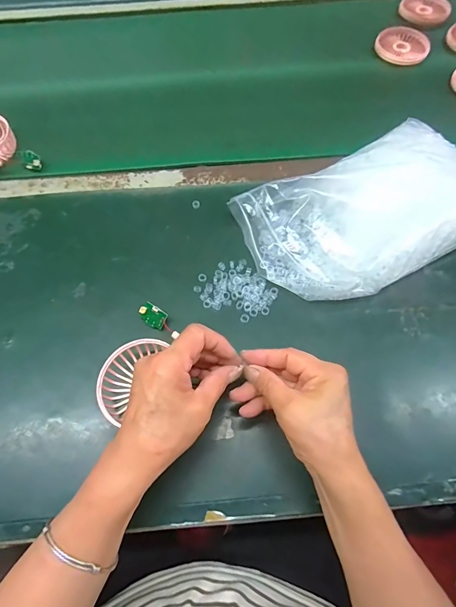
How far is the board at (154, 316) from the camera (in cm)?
39.3
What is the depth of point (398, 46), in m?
0.601
